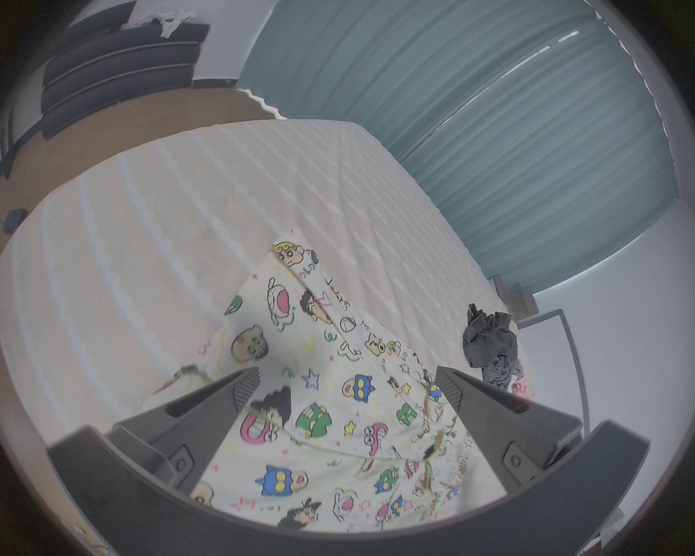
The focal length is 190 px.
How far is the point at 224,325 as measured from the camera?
7.30 inches

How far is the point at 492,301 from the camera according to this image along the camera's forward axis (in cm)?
100.0

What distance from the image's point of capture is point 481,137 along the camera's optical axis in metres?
0.841

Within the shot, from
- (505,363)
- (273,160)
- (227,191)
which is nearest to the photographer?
(227,191)

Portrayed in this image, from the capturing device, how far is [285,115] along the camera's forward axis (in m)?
1.234

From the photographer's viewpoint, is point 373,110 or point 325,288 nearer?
point 325,288

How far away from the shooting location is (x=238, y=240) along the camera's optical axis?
0.244 metres

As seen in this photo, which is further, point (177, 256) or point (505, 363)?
point (505, 363)

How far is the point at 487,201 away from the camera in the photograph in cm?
109.1

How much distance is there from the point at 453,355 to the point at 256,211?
577 millimetres

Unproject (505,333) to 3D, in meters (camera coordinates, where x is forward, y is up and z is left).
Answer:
(0.581, -0.215, -0.618)

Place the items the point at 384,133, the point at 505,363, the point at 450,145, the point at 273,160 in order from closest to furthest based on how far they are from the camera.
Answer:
the point at 273,160
the point at 505,363
the point at 450,145
the point at 384,133

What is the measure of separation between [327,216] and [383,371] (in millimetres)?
312

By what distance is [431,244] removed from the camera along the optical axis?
687 mm

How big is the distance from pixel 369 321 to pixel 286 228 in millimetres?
213

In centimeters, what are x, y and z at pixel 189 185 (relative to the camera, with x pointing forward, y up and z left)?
(22.2, 14.6, 24.8)

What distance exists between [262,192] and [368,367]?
0.350 meters

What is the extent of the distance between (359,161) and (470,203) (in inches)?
39.53

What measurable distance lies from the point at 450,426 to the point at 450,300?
38.8 centimetres

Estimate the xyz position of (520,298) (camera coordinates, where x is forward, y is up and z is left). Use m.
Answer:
(1.348, -0.182, -1.604)

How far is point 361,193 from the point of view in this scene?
20.08 inches

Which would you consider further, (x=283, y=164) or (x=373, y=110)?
(x=373, y=110)

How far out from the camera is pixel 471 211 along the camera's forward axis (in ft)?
3.914
